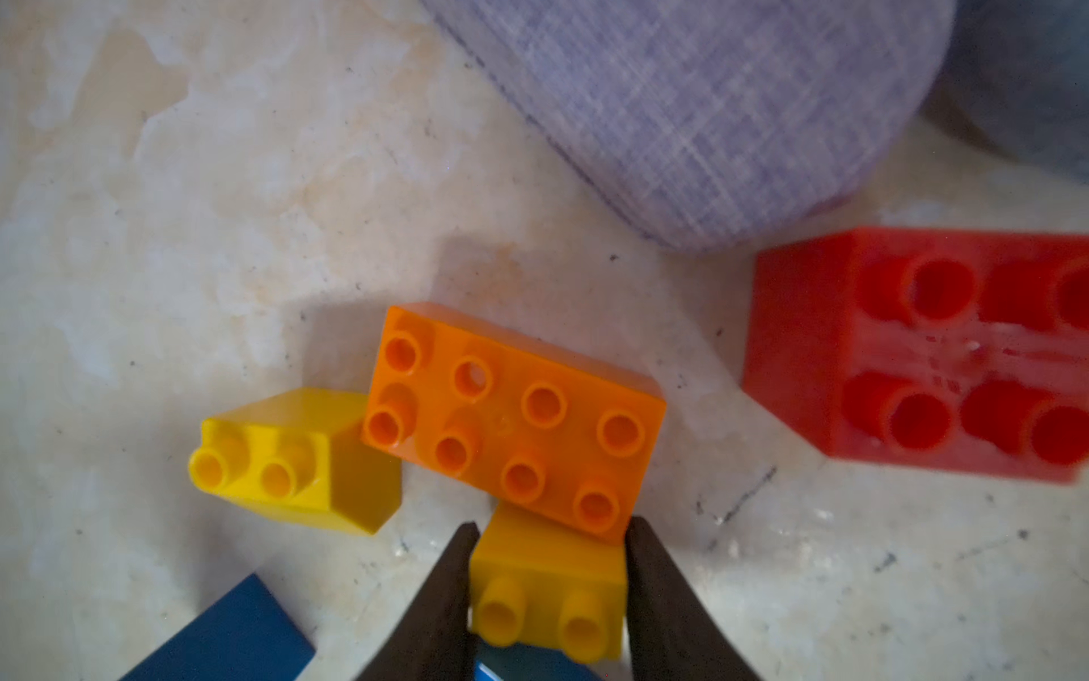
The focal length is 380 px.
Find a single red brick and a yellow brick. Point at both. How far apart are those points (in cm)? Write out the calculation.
Single red brick: pixel (919, 348), depth ≈ 5.4 cm
Yellow brick: pixel (548, 589), depth ≈ 7.4 cm
Difference across the image ≈ 6.9 cm
Depth difference = 7.4 − 5.4 = 2.0 cm
Total distance = √(difference across the image² + depth difference²) = √(6.9² + 2.0²) = 7.2 cm
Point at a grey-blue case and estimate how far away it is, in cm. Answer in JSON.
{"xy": [706, 106], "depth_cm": 6.0}
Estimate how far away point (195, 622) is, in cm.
10.7
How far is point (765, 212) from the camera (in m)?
0.064
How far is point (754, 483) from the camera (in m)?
0.098
